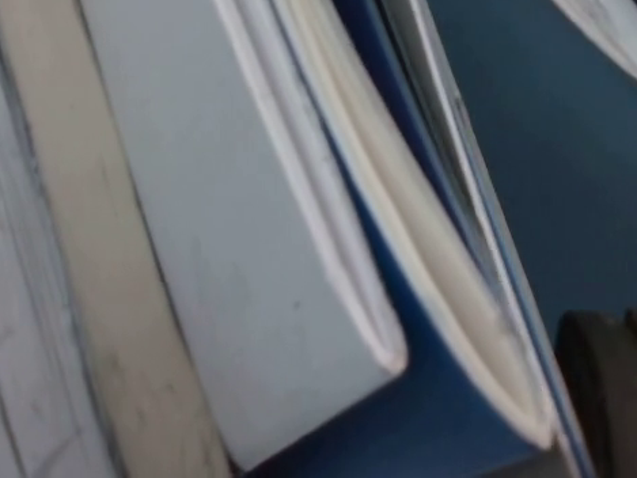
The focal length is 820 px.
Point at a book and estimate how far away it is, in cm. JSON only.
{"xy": [146, 382], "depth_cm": 11.0}
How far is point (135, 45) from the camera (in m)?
0.118
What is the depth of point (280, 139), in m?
0.085
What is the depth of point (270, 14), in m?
0.092
